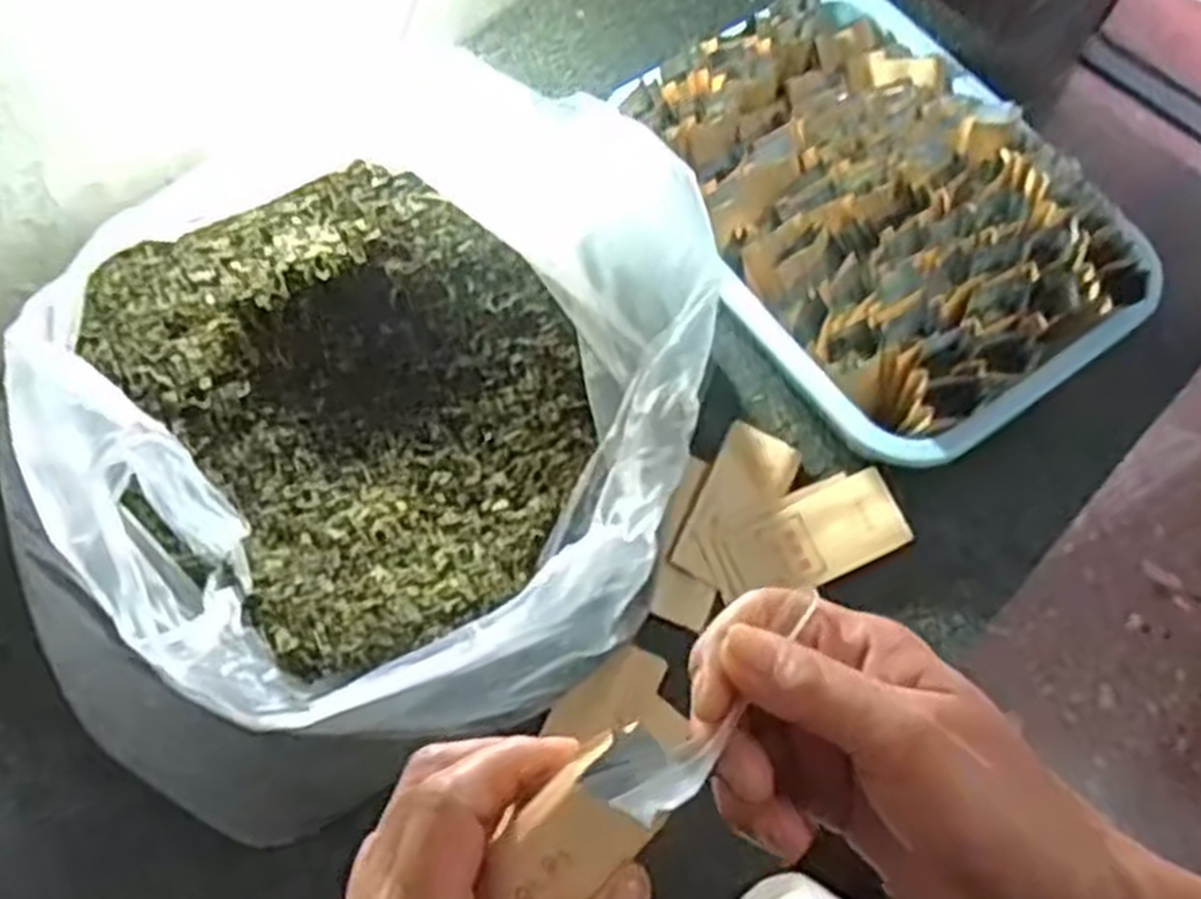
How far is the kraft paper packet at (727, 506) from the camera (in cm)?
66.7
